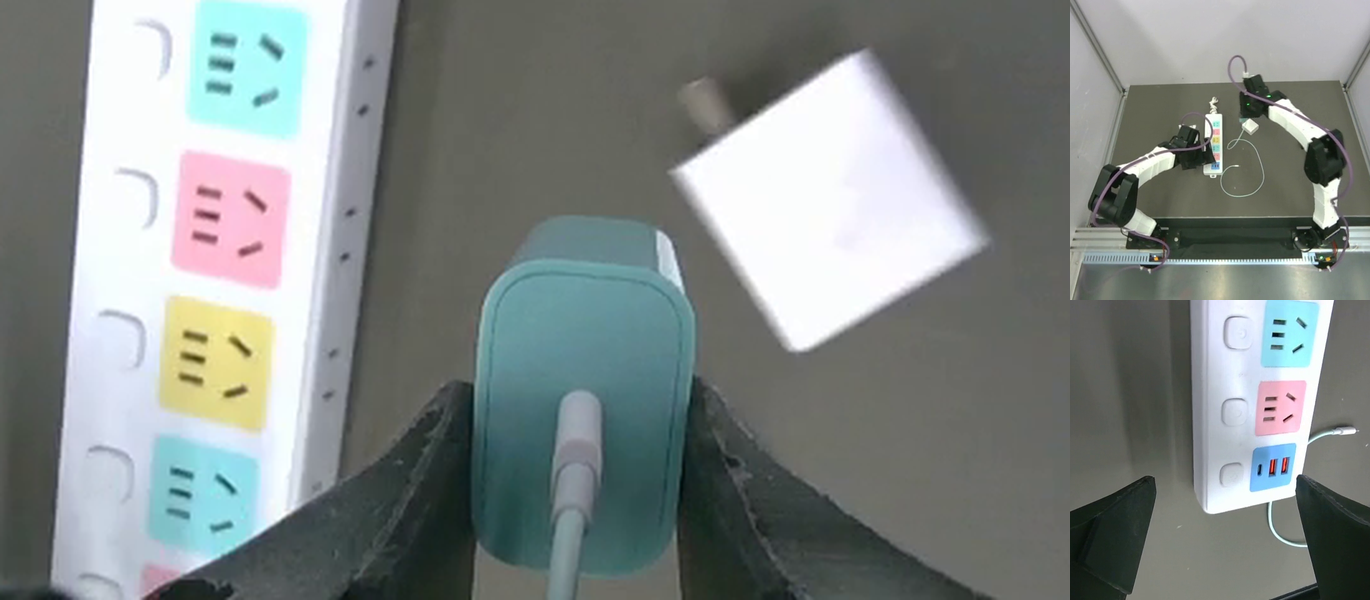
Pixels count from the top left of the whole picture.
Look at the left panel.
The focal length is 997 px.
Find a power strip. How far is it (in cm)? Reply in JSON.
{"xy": [239, 281], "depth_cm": 27.6}
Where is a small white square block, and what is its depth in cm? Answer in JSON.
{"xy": [834, 201], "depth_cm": 23.9}
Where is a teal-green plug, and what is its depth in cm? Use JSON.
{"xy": [584, 395], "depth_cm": 12.8}
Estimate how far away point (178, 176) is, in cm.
27.5
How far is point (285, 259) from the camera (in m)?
0.272
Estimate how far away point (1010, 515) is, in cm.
27.5
